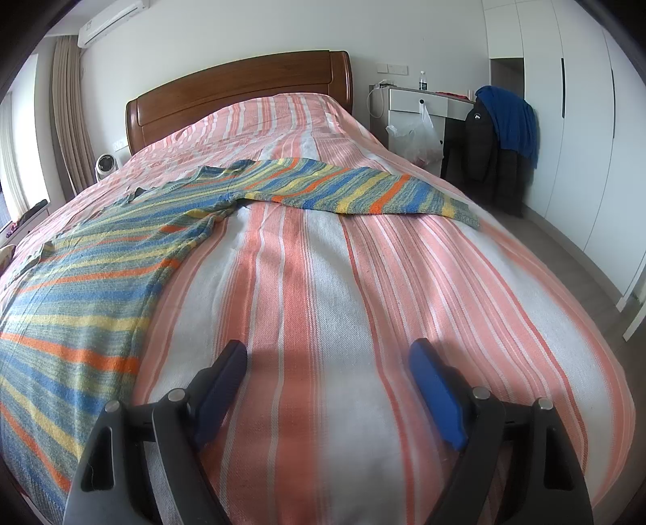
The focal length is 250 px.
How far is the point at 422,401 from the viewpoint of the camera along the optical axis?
3.10 inches

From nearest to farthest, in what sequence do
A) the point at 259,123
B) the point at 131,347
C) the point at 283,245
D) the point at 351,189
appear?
the point at 131,347 → the point at 283,245 → the point at 351,189 → the point at 259,123

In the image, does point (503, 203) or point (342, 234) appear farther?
point (503, 203)

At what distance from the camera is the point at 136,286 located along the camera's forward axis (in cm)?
13.3

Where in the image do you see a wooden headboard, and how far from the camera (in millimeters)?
[242,97], 1293 millimeters

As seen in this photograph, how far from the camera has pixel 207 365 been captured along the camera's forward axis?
95 mm

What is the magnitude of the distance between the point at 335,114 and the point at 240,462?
1454 millimetres

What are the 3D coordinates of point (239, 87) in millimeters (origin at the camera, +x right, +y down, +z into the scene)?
(-590, -1284, 1256)

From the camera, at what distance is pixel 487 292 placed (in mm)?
115

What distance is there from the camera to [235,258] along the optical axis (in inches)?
6.30

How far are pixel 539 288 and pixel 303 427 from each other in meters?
0.150

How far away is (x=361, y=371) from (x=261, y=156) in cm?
42.2

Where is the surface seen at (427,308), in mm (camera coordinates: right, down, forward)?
(50, 16, 114)

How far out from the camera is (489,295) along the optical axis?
114mm

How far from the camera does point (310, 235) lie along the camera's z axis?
175mm

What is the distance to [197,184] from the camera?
12.60 inches

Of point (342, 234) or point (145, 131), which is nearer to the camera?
point (342, 234)

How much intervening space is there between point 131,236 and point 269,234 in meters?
0.178

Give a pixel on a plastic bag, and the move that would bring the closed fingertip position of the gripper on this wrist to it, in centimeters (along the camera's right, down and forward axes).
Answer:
(420,133), offset (55.9, -88.4, 109.9)
